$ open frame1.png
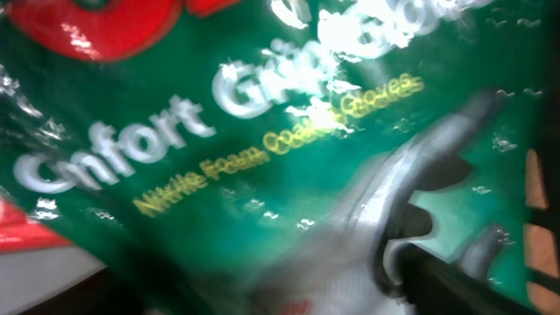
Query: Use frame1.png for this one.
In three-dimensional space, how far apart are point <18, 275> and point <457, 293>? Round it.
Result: 12 cm
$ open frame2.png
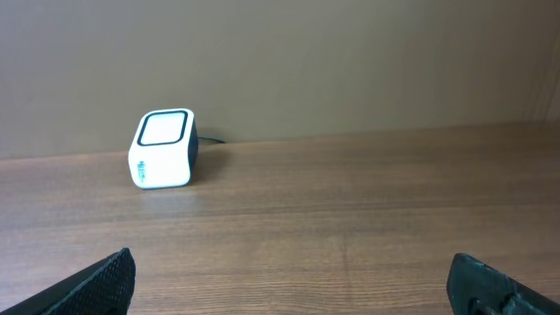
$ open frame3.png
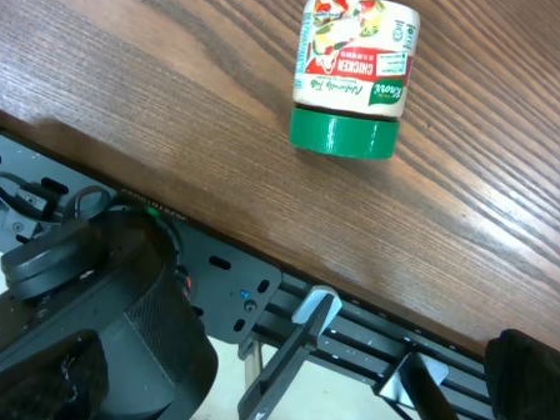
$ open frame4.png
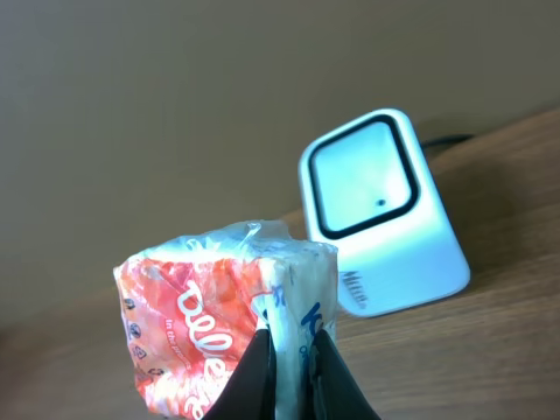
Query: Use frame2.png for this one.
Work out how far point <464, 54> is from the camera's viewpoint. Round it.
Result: 58 cm
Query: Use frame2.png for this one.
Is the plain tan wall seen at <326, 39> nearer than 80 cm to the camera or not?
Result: yep
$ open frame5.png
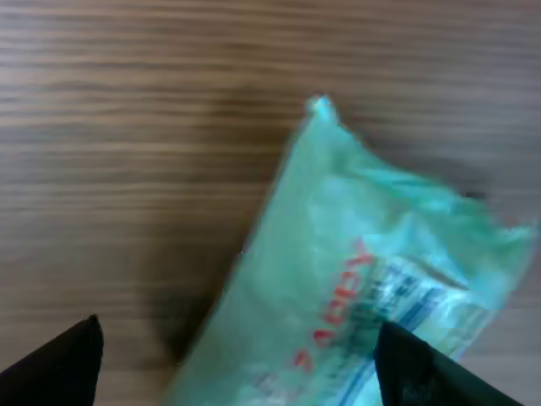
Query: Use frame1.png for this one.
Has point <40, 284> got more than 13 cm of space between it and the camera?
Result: nope
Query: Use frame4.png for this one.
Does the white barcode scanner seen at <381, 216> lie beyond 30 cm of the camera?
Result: nope
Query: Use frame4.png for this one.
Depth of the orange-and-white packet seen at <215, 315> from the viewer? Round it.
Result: 11 cm
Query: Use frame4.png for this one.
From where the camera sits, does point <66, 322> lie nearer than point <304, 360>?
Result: nope
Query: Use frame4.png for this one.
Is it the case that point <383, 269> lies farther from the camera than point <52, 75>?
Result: nope
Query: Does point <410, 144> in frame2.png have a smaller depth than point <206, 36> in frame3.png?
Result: nope
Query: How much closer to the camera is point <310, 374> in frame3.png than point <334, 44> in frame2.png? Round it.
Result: 23 cm
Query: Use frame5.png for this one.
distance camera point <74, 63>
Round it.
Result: 9 cm
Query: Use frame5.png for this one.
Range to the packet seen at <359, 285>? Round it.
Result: 9 cm
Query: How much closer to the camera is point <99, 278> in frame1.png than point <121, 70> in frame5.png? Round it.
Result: 3 cm
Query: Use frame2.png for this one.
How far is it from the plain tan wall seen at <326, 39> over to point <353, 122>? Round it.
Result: 17 cm
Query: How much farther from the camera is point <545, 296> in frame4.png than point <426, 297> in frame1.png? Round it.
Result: 14 cm
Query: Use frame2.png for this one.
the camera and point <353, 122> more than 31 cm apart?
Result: yep
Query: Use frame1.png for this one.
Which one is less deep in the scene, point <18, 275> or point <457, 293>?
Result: point <457, 293>
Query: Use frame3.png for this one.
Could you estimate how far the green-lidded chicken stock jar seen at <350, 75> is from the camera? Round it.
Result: 21 cm
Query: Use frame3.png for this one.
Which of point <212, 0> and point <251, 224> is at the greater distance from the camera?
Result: point <251, 224>
